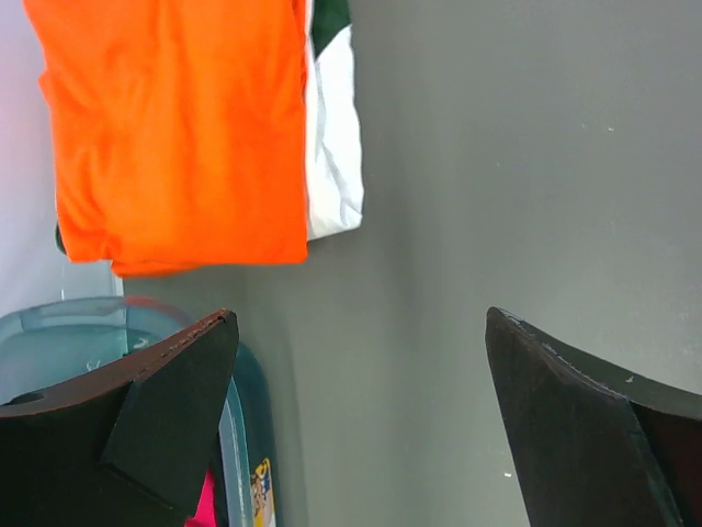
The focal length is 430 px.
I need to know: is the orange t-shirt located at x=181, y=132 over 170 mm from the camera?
yep
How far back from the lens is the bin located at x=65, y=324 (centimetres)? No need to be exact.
approx. 30 cm
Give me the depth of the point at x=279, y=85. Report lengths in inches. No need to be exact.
approx. 10 in
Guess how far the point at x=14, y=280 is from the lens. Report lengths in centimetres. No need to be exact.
approx. 36 cm
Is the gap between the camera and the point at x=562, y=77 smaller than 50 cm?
yep
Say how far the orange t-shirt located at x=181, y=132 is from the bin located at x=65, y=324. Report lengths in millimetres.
approx. 156 mm
